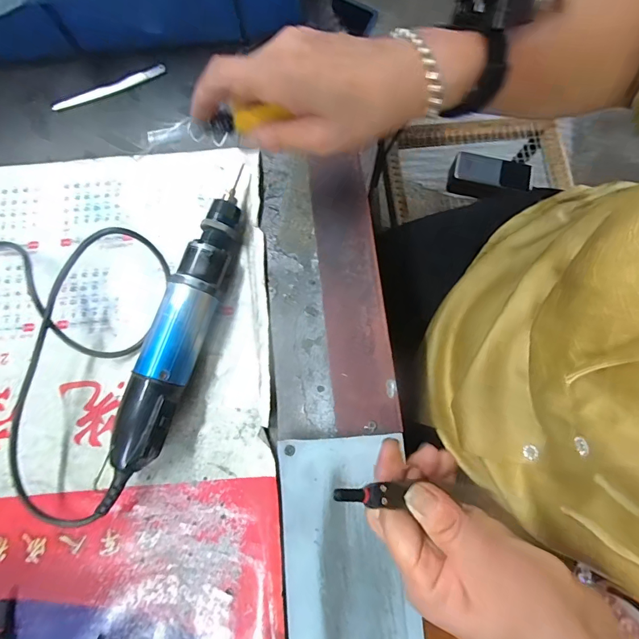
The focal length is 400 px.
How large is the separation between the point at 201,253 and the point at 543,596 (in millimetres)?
290

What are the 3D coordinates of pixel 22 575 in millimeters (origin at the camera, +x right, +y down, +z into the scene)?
(-218, 187, 295)

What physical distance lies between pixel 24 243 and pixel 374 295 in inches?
11.87

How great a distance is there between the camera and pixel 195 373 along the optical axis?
32.2cm

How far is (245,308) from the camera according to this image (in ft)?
1.07

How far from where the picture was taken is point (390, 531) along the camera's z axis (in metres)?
0.22

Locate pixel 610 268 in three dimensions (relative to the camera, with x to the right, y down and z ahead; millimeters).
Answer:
(160, -28, 221)

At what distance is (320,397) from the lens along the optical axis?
317mm

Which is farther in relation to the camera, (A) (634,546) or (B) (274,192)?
(B) (274,192)

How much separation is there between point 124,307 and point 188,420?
10.8 cm

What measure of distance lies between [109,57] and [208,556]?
439mm

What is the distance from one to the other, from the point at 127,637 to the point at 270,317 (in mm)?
252

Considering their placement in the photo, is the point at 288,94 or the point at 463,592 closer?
the point at 463,592

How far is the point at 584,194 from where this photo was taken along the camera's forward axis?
39.8cm

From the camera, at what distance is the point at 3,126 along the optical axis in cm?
36.4

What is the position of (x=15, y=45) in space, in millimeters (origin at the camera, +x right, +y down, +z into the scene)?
(-267, -240, 354)

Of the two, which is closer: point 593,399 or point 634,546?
point 634,546

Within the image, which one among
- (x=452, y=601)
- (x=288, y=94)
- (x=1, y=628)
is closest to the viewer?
(x=452, y=601)

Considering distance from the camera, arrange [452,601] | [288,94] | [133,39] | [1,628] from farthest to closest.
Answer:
[133,39] > [1,628] > [288,94] > [452,601]

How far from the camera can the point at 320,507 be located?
29.4 cm

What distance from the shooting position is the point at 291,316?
329mm

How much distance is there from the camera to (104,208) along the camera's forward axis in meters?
0.35

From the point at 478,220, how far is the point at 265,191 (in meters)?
0.28
